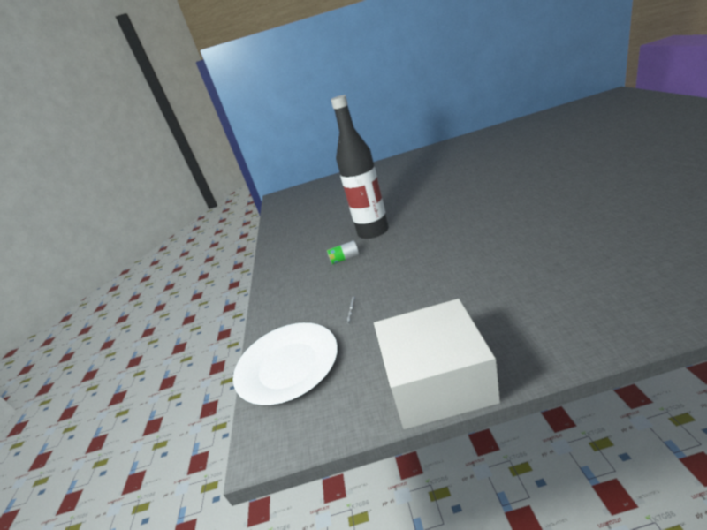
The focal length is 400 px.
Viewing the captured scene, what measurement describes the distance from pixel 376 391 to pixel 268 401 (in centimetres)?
15.1

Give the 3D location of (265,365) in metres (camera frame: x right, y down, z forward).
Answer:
(-0.139, 0.159, 0.628)

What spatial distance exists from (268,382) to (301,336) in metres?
0.095

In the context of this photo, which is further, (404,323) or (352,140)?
(352,140)

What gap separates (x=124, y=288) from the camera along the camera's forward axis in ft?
8.444

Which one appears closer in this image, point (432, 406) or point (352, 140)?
point (432, 406)

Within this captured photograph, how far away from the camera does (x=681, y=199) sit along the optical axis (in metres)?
0.725

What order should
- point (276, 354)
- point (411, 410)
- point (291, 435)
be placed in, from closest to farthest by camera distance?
point (411, 410) < point (291, 435) < point (276, 354)

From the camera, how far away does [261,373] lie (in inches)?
24.23

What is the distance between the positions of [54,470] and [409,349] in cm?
161.4

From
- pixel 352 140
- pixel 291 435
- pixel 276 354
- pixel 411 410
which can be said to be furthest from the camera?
pixel 352 140

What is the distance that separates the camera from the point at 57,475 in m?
1.402

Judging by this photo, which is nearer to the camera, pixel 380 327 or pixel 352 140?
pixel 380 327

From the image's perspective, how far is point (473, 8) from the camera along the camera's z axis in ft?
3.882

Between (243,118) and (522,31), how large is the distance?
909mm

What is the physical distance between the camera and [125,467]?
1354mm

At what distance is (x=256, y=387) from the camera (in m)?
0.585

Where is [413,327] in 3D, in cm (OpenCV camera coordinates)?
(7.6, 8.0, 50.7)

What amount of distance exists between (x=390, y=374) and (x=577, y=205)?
0.587 m

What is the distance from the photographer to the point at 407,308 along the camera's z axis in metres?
0.662

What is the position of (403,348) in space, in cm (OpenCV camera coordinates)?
(6.0, 10.1, 48.0)

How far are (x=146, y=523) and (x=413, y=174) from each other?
1.289m

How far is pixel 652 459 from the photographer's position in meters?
0.967
